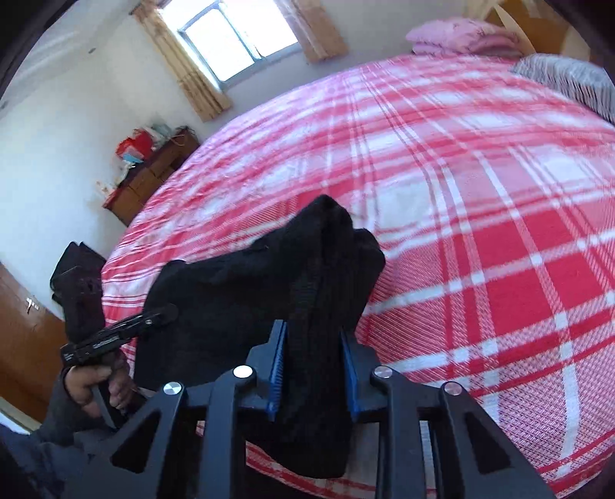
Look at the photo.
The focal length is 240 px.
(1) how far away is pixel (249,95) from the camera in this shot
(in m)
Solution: About 1.884 meters.
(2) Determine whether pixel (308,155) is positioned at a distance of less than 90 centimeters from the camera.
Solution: Yes.
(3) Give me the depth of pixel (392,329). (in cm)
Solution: About 11.6 centimeters.
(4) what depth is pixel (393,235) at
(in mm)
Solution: About 157 millimeters.
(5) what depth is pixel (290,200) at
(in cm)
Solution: About 27.1 centimeters.
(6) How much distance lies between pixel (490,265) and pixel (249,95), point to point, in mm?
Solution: About 2565 millimeters.
